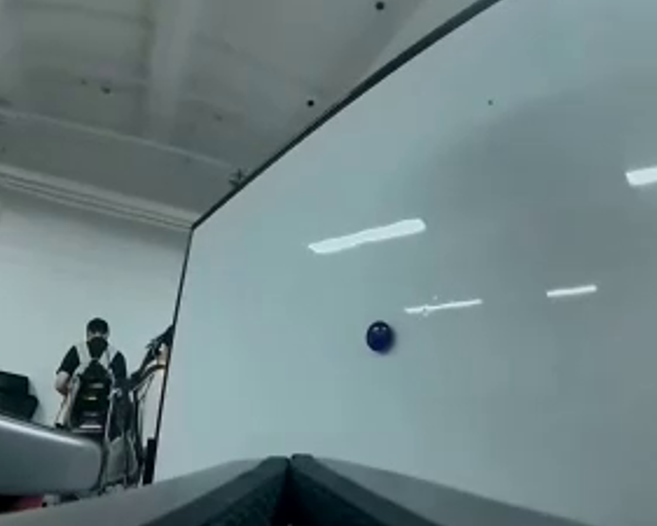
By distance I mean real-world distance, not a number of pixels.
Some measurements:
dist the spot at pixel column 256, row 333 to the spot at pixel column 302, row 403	6 in.
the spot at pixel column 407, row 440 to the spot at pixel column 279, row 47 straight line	113 in.
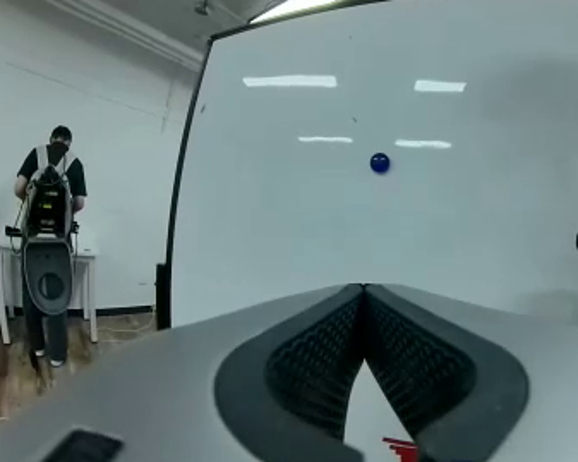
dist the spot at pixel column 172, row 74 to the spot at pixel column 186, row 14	27 in.
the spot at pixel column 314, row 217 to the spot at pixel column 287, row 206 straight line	2 in.
